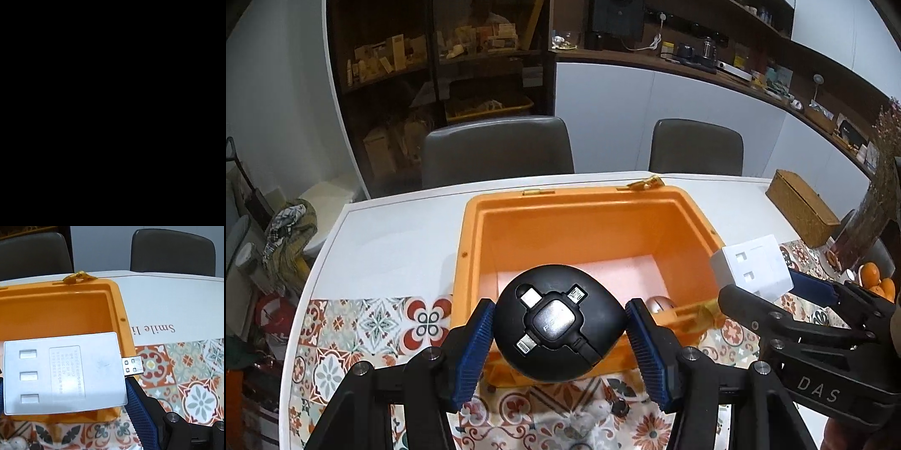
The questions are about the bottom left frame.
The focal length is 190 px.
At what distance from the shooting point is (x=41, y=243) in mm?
533

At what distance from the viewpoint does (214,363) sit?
0.392 m

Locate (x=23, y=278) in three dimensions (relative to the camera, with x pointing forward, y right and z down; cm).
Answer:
(53.3, -27.9, -19.5)

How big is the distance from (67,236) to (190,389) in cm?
89.2

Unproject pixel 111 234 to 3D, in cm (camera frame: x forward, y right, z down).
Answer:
(84.7, 2.2, -51.9)

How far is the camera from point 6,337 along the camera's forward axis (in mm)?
350

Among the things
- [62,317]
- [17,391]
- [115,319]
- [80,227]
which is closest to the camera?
[17,391]

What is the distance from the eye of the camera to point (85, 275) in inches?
10.92

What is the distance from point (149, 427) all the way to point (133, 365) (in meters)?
0.050

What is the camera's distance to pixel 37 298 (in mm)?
290

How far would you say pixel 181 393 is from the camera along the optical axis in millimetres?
341

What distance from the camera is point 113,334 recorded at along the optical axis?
4.80 inches

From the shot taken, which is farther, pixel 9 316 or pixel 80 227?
pixel 80 227

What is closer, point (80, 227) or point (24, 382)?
point (24, 382)

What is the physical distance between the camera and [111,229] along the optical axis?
82.4cm

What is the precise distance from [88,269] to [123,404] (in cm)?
95.3

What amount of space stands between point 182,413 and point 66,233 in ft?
3.091

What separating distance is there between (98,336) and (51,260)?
555 mm

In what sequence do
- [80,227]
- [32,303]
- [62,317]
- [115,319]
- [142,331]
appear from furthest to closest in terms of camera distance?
[80,227], [142,331], [62,317], [32,303], [115,319]

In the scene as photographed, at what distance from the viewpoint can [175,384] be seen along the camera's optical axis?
354 millimetres

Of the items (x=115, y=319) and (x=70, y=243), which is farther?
(x=70, y=243)

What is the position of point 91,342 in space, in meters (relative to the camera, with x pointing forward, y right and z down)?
(0.117, -0.013, 0.003)
